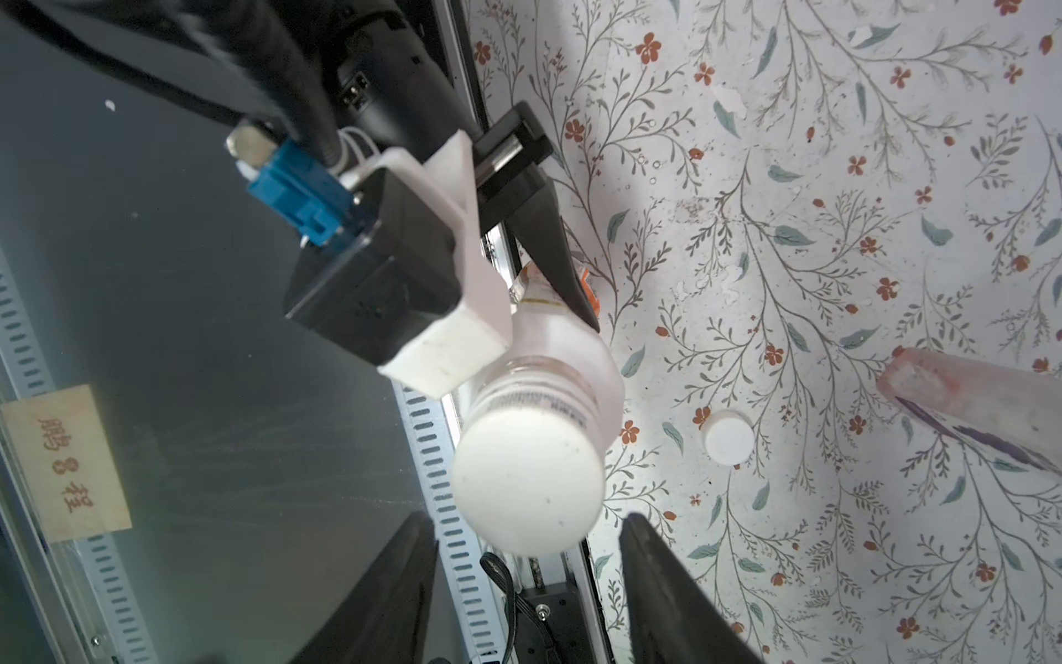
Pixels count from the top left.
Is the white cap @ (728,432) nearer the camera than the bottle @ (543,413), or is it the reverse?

The bottle

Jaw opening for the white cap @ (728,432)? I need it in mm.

Approx. 41 mm

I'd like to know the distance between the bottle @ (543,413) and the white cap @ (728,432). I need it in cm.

Approx. 28.1 cm

